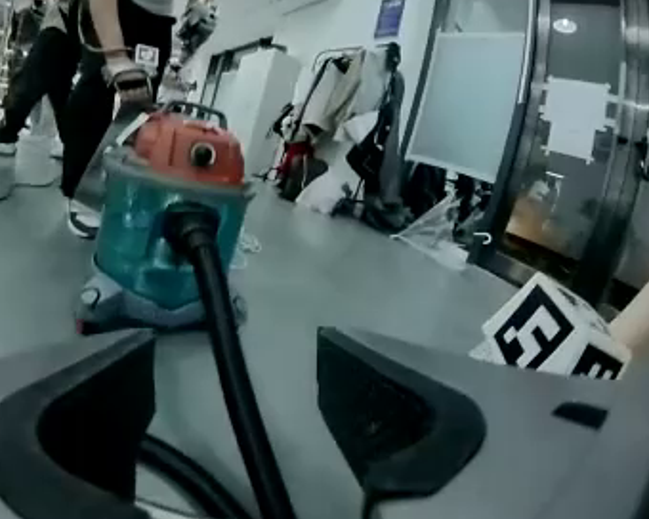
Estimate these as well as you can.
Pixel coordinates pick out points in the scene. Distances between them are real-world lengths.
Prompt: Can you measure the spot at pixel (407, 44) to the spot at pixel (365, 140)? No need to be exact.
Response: 1.1m

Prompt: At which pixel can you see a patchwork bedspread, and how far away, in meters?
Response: no patchwork bedspread in this image

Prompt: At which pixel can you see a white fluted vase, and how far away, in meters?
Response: no white fluted vase in this image

